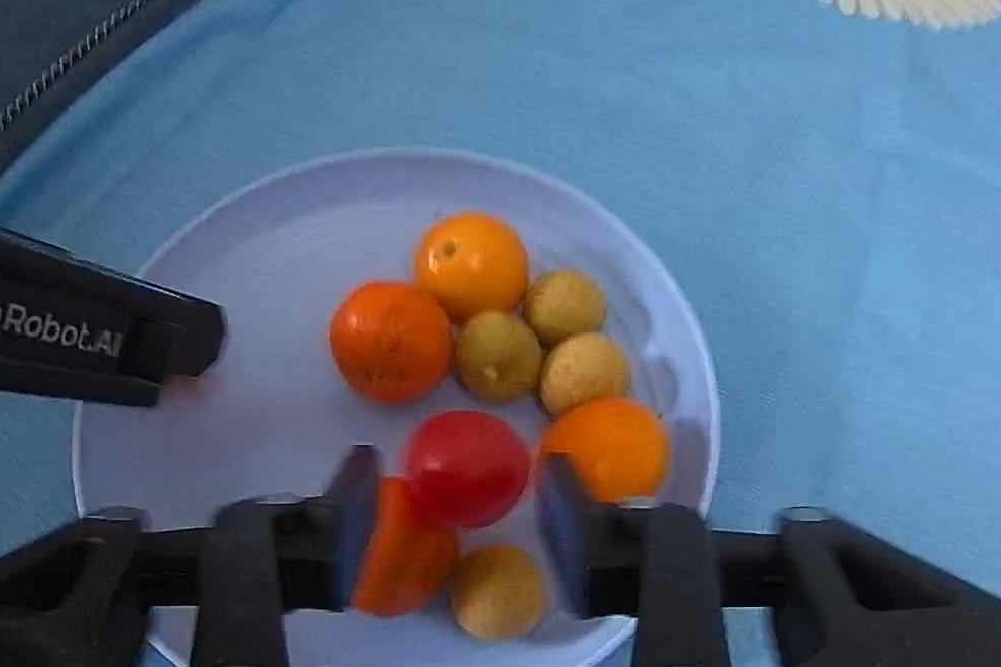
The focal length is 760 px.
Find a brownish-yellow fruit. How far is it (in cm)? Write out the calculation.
Pixel: (590, 368)
Edges: (541, 385), (625, 356)
Apparent size = √((625 − 541)² + (385 − 356)²) = 89 px
Physical size ≈ 2.7 cm
Distance from the camera = focal length × physical size / apparent size = 760 × 2.7 / 89 = 23.1 cm
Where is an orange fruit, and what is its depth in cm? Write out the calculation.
Pixel: (388, 330)
Edges: (347, 297), (434, 384)
Apparent size = √((434 − 347)² + (384 − 297)²) = 123 px
Physical size ≈ 3.7 cm
Distance from the camera = focal length × physical size / apparent size = 760 × 3.7 / 123 = 22.9 cm
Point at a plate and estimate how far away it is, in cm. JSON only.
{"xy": [270, 422], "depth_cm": 23.3}
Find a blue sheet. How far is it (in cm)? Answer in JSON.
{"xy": [993, 326], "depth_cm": 24.1}
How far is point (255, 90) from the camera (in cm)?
33.6
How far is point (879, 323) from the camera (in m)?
0.248
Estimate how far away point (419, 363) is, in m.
0.220
